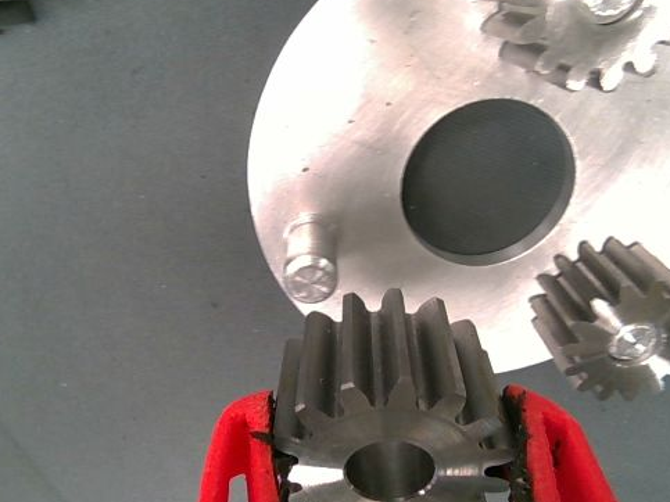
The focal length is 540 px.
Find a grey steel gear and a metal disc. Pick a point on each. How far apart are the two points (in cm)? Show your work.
Grey steel gear: pixel (391, 423), depth ≈ 8.3 cm
Metal disc: pixel (391, 53), depth ≈ 13.8 cm
Gap across the image ≈ 8.0 cm
Depth gap = 13.8 − 8.3 = 5.5 cm
Total distance = √(gap across the image² + depth gap²) = √(8.0² + 5.5²) = 9.7 cm
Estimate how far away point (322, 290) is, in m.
0.146
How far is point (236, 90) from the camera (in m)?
0.149
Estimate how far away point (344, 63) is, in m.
0.139
